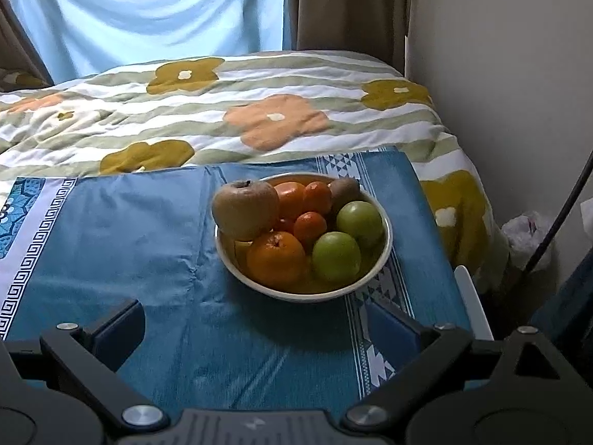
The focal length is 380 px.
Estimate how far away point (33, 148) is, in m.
1.078
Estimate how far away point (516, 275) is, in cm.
77.0
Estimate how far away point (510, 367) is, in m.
0.063
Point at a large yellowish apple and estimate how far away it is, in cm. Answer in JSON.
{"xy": [243, 207], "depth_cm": 39.3}
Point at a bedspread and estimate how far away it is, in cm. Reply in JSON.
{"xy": [280, 105], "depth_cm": 109.5}
